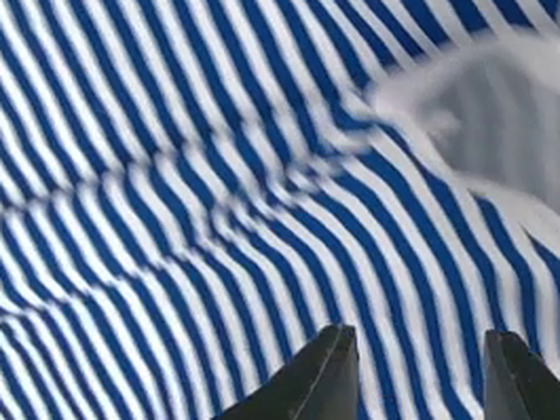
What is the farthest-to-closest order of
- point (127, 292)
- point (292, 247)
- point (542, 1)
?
point (127, 292) > point (292, 247) > point (542, 1)

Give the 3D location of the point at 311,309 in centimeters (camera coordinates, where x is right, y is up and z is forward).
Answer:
(0.9, -2.9, 24.0)

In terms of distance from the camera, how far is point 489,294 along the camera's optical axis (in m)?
0.215

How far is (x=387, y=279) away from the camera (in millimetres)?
226

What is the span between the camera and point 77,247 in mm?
269

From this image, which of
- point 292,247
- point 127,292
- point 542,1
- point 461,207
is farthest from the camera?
point 127,292

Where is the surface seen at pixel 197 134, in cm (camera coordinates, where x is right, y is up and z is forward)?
(-2.2, 2.1, 23.9)

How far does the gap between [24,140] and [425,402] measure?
143 millimetres

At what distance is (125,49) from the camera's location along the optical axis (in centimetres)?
24.1

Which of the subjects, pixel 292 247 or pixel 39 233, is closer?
pixel 292 247

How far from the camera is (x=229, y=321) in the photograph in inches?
9.98

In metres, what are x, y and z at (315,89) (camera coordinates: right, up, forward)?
(0.010, 0.031, 0.220)

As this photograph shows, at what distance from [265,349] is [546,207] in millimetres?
96

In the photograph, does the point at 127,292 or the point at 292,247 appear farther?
the point at 127,292

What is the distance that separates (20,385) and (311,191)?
0.136m

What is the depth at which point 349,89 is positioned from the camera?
215 millimetres

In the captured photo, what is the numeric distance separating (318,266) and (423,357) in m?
0.039

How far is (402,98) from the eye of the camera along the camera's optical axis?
0.210 metres

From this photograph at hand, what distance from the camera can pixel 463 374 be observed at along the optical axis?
0.738 ft

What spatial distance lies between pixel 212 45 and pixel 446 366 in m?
0.108

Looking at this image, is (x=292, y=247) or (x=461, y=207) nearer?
(x=461, y=207)

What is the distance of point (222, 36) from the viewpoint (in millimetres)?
227
